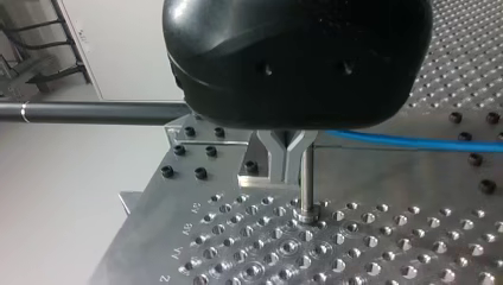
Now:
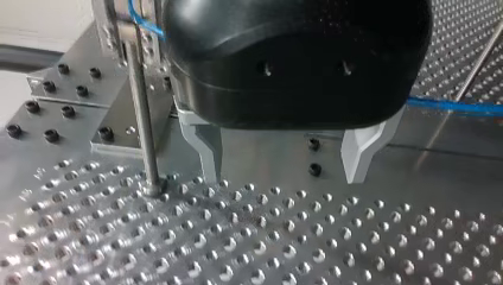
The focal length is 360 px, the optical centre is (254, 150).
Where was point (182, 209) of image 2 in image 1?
[344, 236]
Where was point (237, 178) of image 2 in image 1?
[396, 201]
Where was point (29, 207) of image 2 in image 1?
[192, 240]
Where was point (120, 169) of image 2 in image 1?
[270, 199]
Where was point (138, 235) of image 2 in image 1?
[302, 264]
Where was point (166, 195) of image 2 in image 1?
[323, 222]
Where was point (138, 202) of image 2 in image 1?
[295, 231]
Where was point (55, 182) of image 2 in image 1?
[212, 215]
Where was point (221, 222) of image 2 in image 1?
[392, 248]
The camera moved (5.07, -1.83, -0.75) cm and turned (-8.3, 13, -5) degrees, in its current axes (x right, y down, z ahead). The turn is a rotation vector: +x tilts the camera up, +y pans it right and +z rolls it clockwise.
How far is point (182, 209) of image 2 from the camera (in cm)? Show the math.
In image 1: (344, 236)
Lens distortion: small
Corrected for the turn = (344, 236) rotated by (8.3, -13, 5) degrees = (254, 184)
Disparity in x = 254 - 182 = 72 px
Pixels from centre = 254 - 254 = 0 px
Depth = (focal length · move right - pixels from centre · move ahead) / disparity = (360 · 5.07 - 0 · (-0.75)) / 72 = (1825.2 - 0) / 72 = 1825.2 / 72 = 25.4 cm
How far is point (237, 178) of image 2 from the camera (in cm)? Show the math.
In image 1: (396, 201)
Lens distortion: small
Corrected for the turn = (396, 201) rotated by (8.3, -13, 5) degrees = (305, 155)
Disparity in x = 305 - 237 = 68 px
Pixels from centre = 305 - 254 = 51 px
Depth = (focal length · move right - pixels from centre · move ahead) / disparity = (360 · 5.07 - 51 · (-0.75)) / 68 = (1825.2 - (-38.25)) / 68 = 1863.45 / 68 = 27.4 cm
